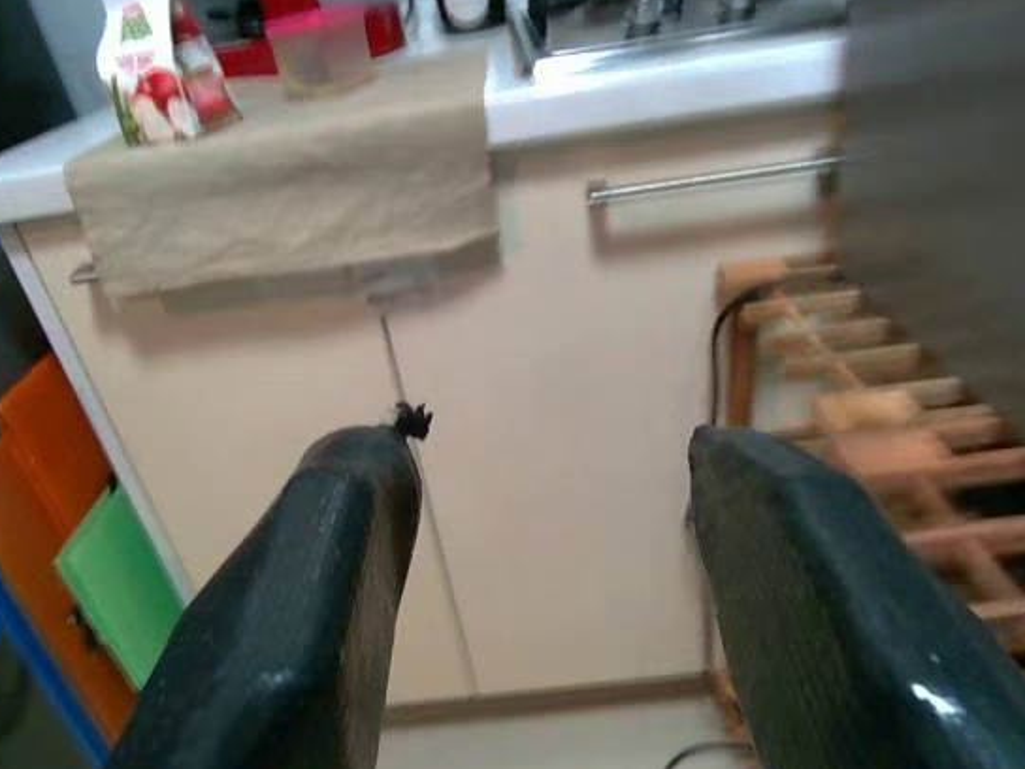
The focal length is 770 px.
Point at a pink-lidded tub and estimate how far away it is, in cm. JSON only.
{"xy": [319, 49], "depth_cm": 67.6}
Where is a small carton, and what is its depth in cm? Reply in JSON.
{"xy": [147, 63], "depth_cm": 58.8}
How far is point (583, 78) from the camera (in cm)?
59.9
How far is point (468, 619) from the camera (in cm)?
88.8
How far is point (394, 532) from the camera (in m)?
0.085
